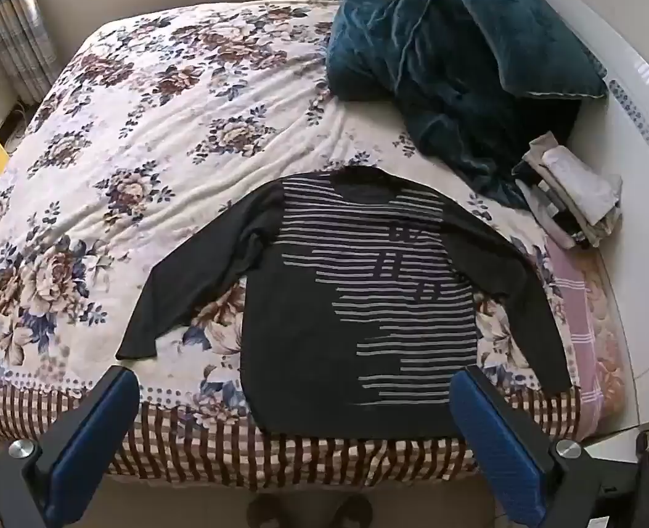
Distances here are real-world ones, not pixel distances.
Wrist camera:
The distance of pixel (1, 72) from pixel (155, 75) is about 141 cm.
The vector from pixel (557, 199) to pixel (13, 195) has a length of 148 cm.
Of pixel (317, 325) and pixel (284, 138), the more distant from the viewpoint is pixel (284, 138).
The distance separating pixel (317, 325) and pixel (284, 138) is roughly 50 cm.
Depth-wise, pixel (557, 199) exceeds pixel (274, 485) by 21 cm.
By my estimate, pixel (155, 75) is 102 cm from the camera.
From the lens, pixel (1, 72) is about 132 cm away.
Pixel (13, 195) sits 79 cm from the camera.
